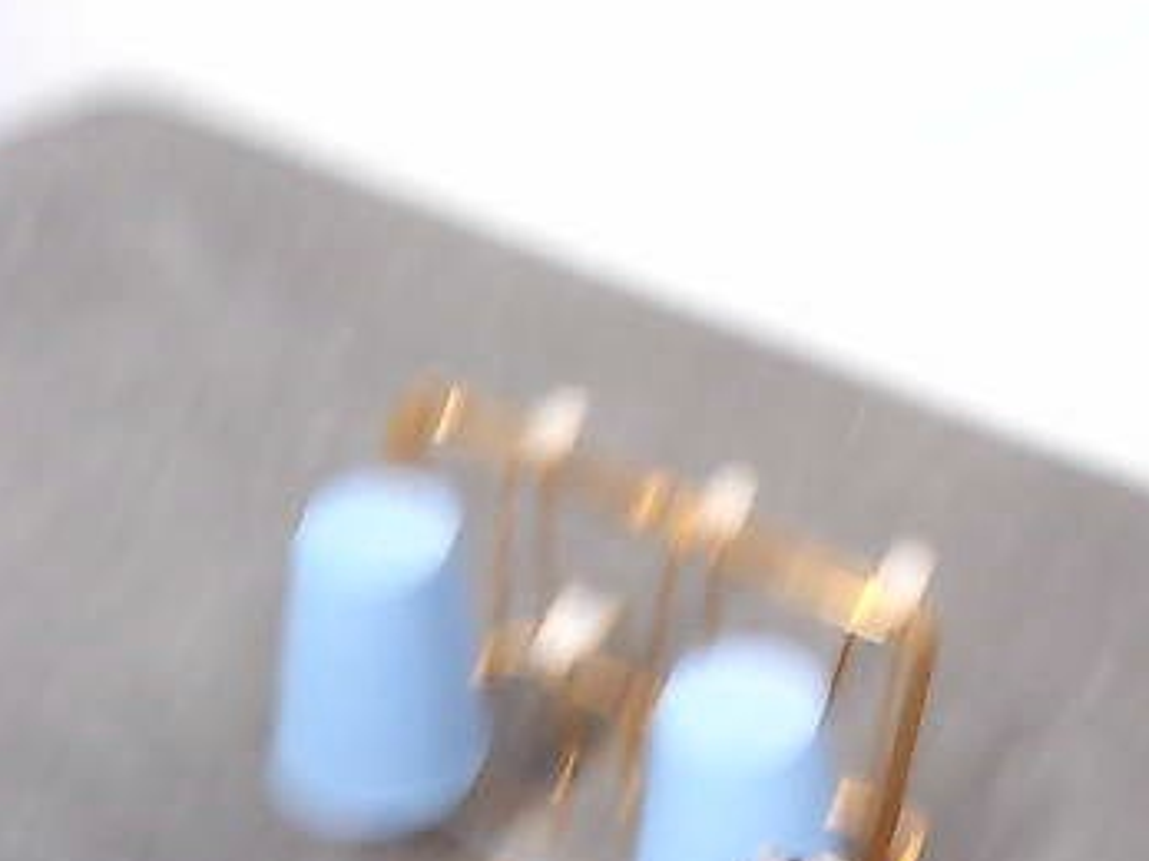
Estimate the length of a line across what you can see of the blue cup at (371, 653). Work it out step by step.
Physical size ≈ 6.8 cm
Opposite edges: (281, 645), (476, 663)
Apparent size = √((476 - 281)² + (663 - 645)²) = 196 px
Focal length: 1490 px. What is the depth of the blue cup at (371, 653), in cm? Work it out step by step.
Depth = focal length × physical size / apparent size = 1490 × 6.8 / 196 = 51.7 cm
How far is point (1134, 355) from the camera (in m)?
0.85
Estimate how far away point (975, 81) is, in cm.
80.5
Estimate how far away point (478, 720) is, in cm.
57.9
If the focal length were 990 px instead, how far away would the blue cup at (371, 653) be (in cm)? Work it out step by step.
Depth = focal length × physical size / apparent size = 990 × 6.8 / 196 = 34.3 cm
